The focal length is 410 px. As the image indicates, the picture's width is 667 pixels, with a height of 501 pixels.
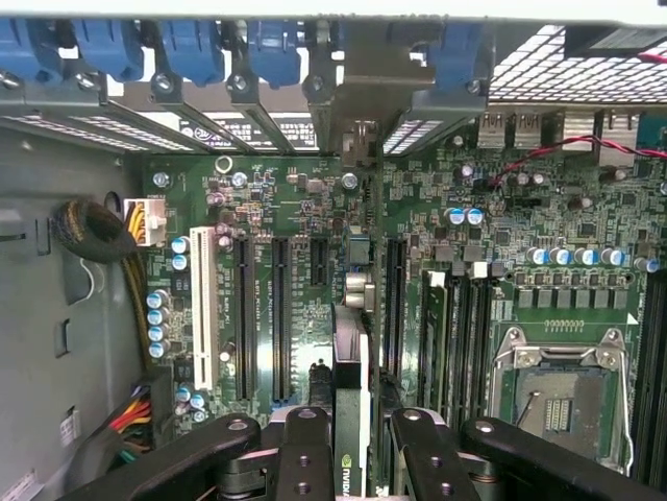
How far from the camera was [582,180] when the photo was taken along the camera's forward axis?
217 mm

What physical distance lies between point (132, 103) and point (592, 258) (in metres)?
0.222

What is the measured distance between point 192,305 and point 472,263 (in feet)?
0.481

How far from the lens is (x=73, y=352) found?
0.574ft

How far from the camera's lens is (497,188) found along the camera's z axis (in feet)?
0.709

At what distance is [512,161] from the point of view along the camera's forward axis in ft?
0.708

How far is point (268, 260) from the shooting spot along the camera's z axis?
0.223 meters

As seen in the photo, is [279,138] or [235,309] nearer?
[279,138]

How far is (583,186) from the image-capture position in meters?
0.217

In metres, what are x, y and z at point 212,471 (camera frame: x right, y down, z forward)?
(-0.027, 0.048, 0.091)

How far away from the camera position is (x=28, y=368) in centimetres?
15.0

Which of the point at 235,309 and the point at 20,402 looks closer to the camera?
the point at 20,402

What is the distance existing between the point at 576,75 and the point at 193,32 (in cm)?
12.6

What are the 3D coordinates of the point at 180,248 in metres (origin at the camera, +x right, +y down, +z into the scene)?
(-0.080, -0.003, 0.216)

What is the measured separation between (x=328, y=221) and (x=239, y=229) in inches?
1.91

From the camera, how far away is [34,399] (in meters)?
0.153
